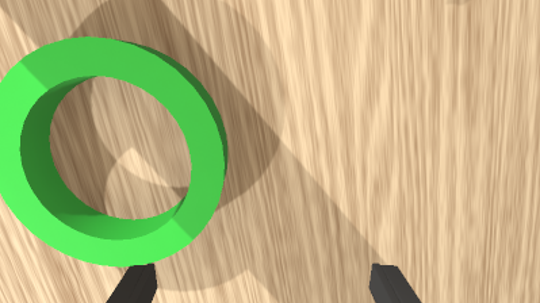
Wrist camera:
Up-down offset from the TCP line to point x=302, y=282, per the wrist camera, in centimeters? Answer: down by 7.0 centimetres
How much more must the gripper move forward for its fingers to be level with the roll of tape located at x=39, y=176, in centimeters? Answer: about 7.5 centimetres
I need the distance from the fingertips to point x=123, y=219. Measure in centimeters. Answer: about 11.9 centimetres
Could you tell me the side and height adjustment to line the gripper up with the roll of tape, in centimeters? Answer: left by 10.7 centimetres and up by 0.1 centimetres
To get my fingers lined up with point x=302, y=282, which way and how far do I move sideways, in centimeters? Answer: right by 2.4 centimetres
